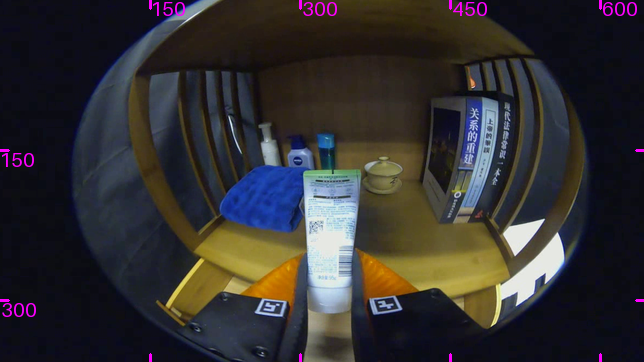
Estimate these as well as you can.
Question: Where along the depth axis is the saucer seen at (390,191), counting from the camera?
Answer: 425 millimetres

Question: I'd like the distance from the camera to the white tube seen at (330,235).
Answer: 121 millimetres

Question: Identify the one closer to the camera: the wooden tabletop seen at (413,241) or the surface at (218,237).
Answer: the wooden tabletop seen at (413,241)

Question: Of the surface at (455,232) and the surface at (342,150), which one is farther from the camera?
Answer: the surface at (342,150)

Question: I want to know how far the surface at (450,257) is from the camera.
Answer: 233 millimetres

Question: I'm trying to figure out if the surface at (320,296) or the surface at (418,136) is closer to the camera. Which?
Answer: the surface at (320,296)

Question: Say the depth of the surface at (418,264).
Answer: 236 millimetres

